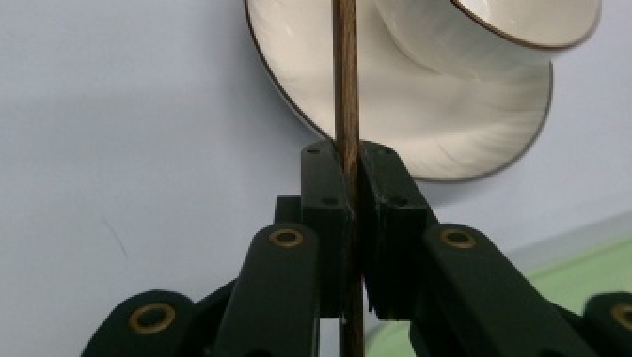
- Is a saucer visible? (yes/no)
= Yes
